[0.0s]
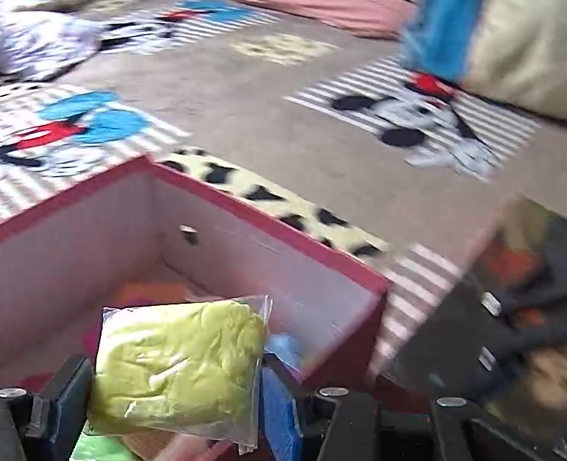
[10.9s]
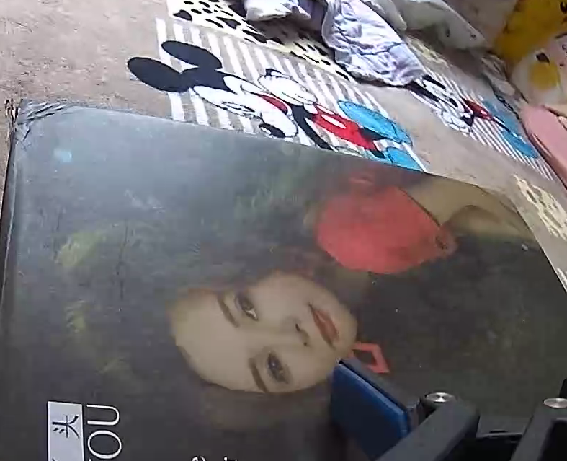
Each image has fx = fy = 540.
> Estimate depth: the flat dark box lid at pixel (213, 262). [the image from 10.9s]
6.2 inches.
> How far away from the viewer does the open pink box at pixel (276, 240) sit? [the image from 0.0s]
12.5 inches.
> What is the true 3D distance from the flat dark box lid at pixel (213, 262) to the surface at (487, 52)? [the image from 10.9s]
66.8 inches.
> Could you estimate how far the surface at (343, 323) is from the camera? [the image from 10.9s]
6.4 inches.
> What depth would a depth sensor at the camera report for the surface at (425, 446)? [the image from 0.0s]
3.6 inches.
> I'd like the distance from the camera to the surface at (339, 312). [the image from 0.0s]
12.1 inches.
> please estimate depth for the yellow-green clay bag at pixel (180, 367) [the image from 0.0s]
5.3 inches.
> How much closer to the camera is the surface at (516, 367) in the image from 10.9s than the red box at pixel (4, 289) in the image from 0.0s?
4.9 inches.
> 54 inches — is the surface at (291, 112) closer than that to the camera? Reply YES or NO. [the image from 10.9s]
YES.
